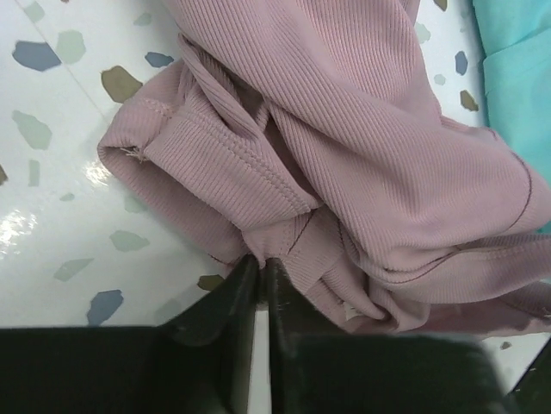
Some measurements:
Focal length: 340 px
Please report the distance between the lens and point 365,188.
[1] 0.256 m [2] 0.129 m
2
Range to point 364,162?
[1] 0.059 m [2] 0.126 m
2
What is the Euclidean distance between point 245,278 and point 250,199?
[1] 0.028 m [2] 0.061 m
1
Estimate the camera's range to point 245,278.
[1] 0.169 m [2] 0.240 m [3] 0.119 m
3
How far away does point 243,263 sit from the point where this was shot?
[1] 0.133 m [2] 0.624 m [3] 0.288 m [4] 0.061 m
1
